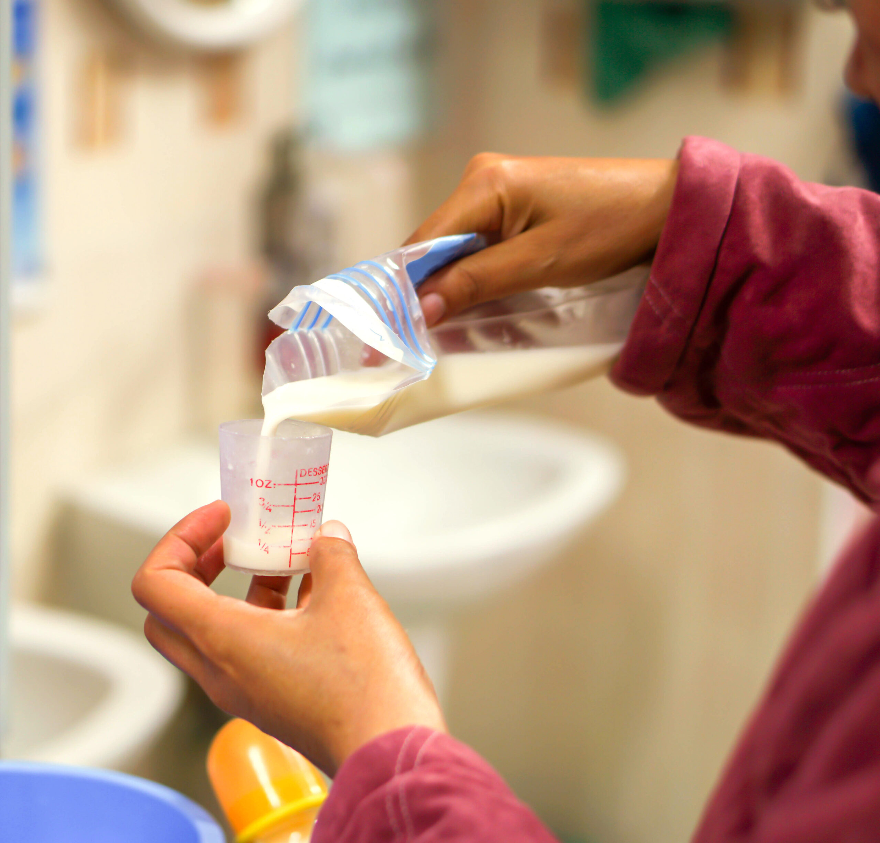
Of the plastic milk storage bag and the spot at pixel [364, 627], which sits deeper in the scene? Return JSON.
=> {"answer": "plastic milk storage bag"}
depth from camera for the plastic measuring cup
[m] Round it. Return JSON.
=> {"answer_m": 0.43}
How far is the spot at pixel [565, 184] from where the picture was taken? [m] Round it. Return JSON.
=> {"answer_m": 0.46}
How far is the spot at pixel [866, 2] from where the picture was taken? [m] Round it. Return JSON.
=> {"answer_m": 0.46}
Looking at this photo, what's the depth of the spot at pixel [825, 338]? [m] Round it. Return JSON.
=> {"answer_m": 0.46}
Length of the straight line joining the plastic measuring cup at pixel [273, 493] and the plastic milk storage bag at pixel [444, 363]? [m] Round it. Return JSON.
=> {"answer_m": 0.08}
